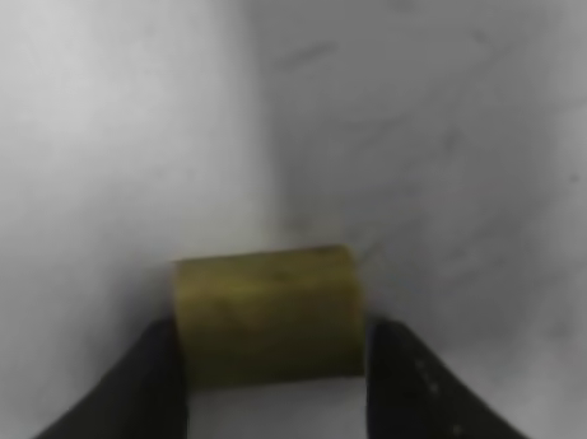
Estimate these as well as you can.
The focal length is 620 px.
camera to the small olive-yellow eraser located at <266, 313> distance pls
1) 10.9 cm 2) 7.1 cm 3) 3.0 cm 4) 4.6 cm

1

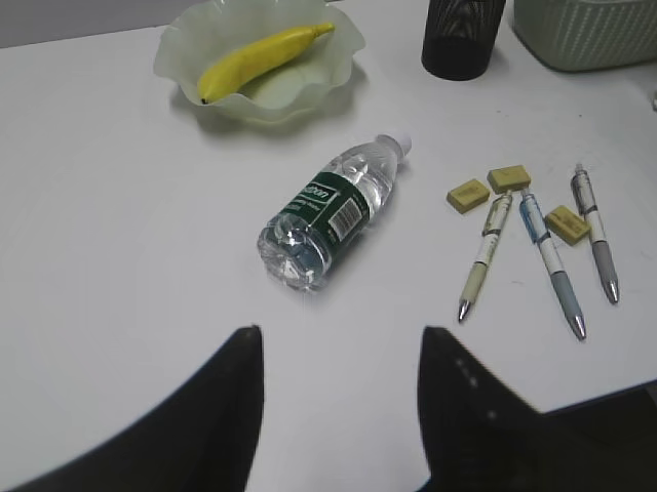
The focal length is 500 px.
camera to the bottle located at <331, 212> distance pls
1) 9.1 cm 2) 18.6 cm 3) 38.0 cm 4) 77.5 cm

3

